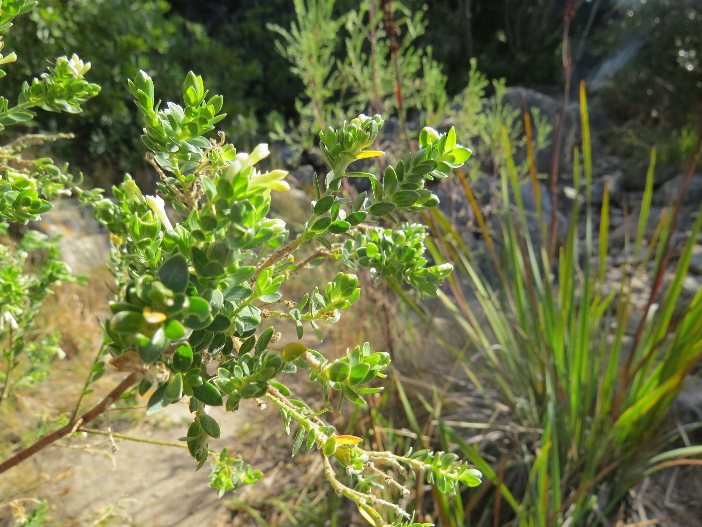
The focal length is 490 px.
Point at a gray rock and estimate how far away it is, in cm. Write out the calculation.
Location: (552, 115)
Opposite edges: (523, 88), (570, 159)
Size in the image = sqrt((570 - 523)**2 + (159 - 88)**2) = 85 px
Actual size ~ 35.0 cm
Distance from the camera = focal length * actual size / size in the image = 490 * 35.0 / 85 = 201.8 cm
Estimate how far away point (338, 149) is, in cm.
32.8
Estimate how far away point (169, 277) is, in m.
0.29
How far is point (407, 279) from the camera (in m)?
0.36
